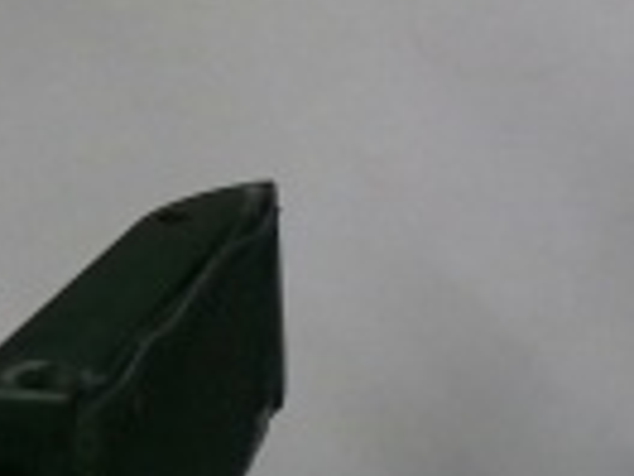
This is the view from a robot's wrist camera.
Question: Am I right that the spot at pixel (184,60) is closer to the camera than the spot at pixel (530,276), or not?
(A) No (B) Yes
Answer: (A) No

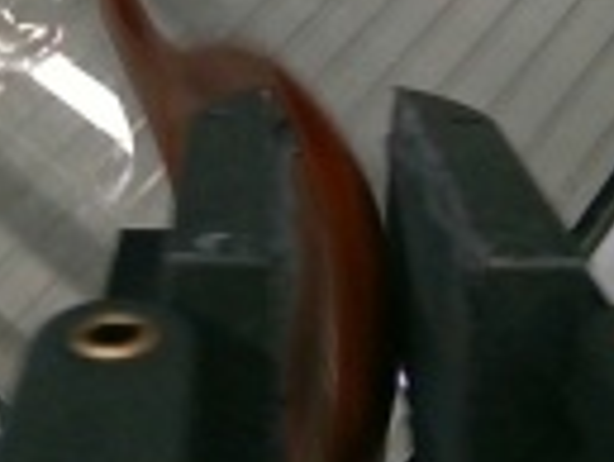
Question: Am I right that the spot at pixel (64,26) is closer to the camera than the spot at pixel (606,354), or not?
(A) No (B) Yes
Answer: (A) No

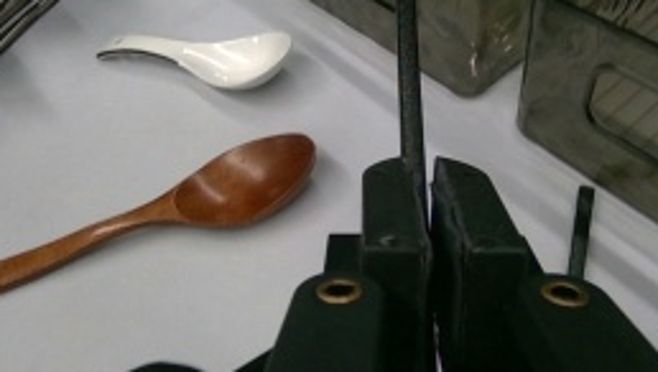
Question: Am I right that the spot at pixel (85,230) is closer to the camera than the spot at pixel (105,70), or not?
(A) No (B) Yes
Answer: (B) Yes

